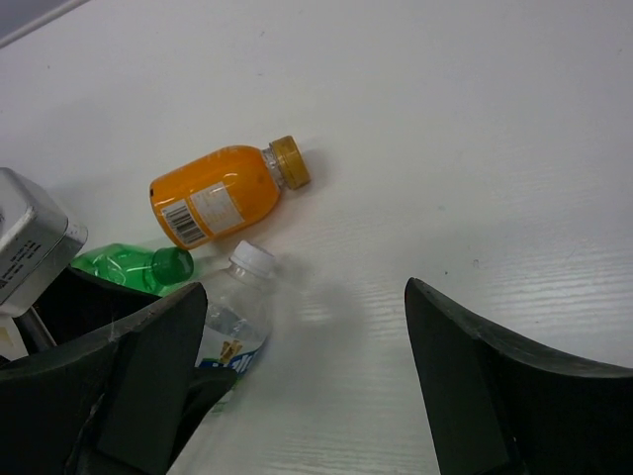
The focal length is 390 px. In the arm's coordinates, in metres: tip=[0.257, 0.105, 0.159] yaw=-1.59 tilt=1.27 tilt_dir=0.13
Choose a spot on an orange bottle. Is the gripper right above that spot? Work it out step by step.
Orange bottle: pixel (223, 192)
Where the gripper would land: (397, 333)
Error right in the picture ≈ -0.105 m
Error up in the picture ≈ 0.101 m
Picture right, in the arm's axes = (cos(yaw), sin(yaw)) = (cos(-1.59), sin(-1.59)) = (-0.019, -1.000)
Picture up, in the arm's axes = (-sin(yaw), cos(yaw)) = (1.000, -0.019)
Move = error right × picture right + error up × picture up = -0.105 × (-0.019, -1.000) + 0.101 × (1.000, -0.019) = (0.103, 0.103) m
New position = tip + move = (0.257, 0.105) + (0.103, 0.103) = (0.360, 0.208) m
Length of the move = √(0.103² + 0.103²) = 0.146 m
Lined up (within 0.02 m)? 0.146 ≥ 0.02, so no
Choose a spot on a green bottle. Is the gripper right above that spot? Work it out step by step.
Green bottle: pixel (135, 267)
Where the gripper would land: (397, 333)
Error right in the picture ≈ -0.200 m
Error up in the picture ≈ 0.059 m
Picture right, in the arm's axes = (cos(yaw), sin(yaw)) = (cos(-1.59), sin(-1.59)) = (-0.019, -1.000)
Picture up, in the arm's axes = (-sin(yaw), cos(yaw)) = (1.000, -0.019)
Move = error right × picture right + error up × picture up = -0.200 × (-0.019, -1.000) + 0.059 × (1.000, -0.019) = (0.063, 0.199) m
New position = tip + move = (0.257, 0.105) + (0.063, 0.199) = (0.320, 0.304) m
Length of the move = √(0.063² + 0.199²) = 0.209 m
Lined up (within 0.02 m)? 0.209 ≥ 0.02, so no
